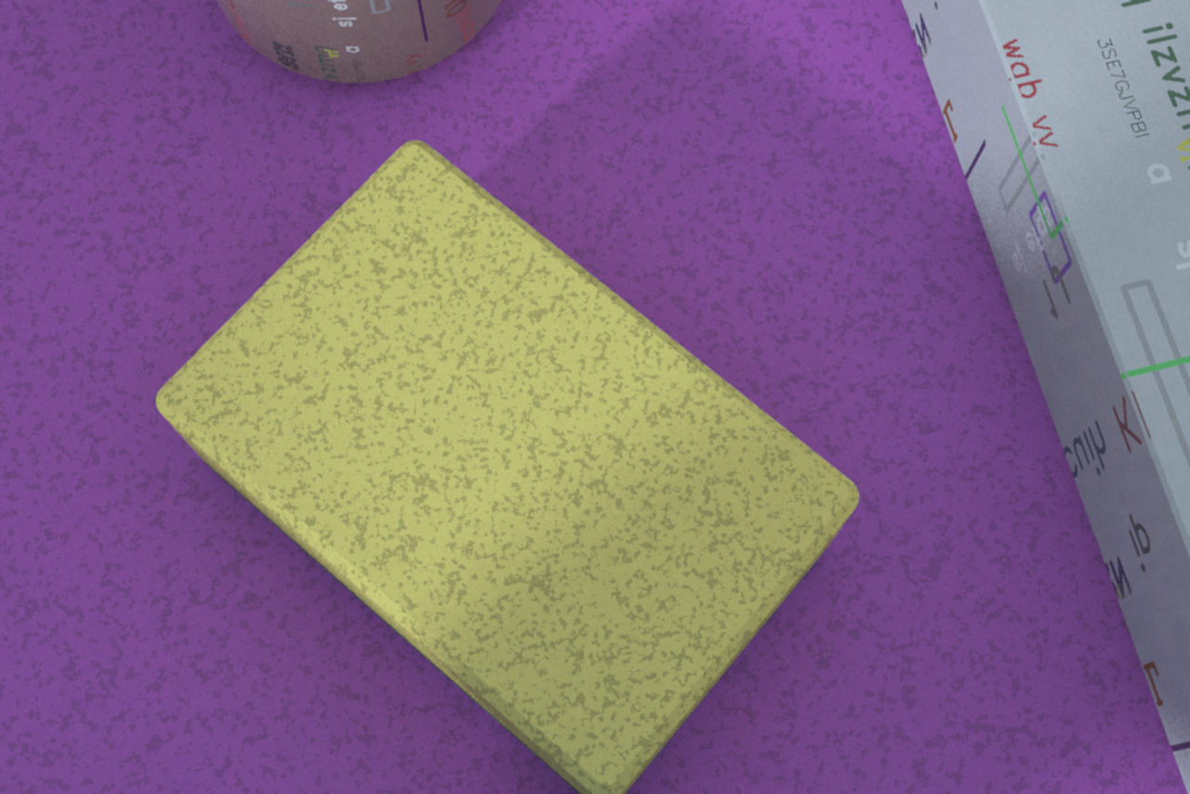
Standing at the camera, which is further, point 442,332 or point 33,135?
point 33,135

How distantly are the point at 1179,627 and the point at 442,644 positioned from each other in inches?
5.22

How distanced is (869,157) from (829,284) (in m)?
0.03

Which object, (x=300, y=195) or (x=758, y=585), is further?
(x=300, y=195)

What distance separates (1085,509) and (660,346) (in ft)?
0.32

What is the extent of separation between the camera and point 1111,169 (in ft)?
0.94

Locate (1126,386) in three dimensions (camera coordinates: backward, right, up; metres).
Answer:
(-0.275, 0.095, 0.002)

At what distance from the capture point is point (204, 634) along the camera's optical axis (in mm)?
299

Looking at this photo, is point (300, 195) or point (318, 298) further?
point (300, 195)

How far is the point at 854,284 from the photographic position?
32.2 cm

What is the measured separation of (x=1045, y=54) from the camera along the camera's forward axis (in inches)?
11.59

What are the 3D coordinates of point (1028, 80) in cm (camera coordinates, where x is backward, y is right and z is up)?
(-29.3, 8.3, 6.1)

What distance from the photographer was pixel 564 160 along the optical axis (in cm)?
33.1

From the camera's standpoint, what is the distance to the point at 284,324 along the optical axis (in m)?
0.28

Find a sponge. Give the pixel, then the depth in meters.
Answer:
(509, 467), 0.269 meters

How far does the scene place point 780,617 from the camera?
0.30 metres

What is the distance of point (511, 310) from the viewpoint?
0.28m

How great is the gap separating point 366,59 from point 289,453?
0.10 m
